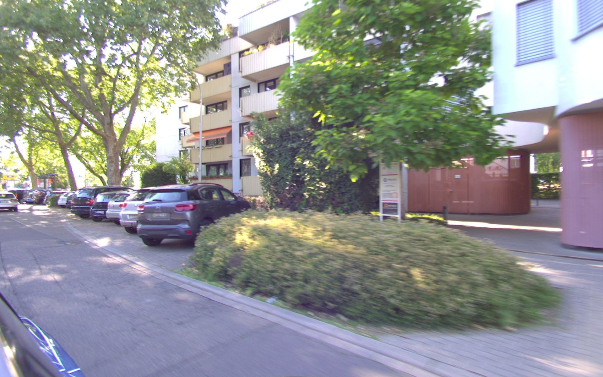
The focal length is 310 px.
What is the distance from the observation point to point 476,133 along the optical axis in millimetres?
7256

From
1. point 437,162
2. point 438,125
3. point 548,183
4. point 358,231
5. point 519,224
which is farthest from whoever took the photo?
point 548,183

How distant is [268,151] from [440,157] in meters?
7.86

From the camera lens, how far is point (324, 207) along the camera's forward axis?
11898 mm

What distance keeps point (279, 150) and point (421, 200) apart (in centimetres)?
736

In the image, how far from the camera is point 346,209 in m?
11.2

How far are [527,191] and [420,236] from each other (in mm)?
12370

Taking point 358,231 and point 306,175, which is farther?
point 306,175

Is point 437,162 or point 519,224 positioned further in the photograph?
point 519,224

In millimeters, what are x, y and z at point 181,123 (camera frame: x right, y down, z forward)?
(-13873, -7476, 37597)

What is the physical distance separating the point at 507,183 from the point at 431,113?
8984 millimetres

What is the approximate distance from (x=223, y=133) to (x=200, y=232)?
19.6 m

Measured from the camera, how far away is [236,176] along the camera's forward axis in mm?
24863

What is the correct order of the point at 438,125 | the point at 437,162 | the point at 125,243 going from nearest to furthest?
the point at 438,125
the point at 437,162
the point at 125,243

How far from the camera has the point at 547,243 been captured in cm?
821

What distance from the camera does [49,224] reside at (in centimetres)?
1550

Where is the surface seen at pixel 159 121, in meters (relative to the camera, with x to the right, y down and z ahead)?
(-21.27, -9.85, 48.42)

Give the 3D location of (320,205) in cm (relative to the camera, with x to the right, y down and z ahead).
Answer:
(91, 67, 1199)

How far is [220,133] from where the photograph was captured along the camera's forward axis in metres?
26.1

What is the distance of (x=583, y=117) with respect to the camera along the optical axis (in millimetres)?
6861

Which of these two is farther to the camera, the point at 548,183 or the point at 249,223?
the point at 548,183

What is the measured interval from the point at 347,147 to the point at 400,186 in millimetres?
2901

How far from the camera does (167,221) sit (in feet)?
25.4
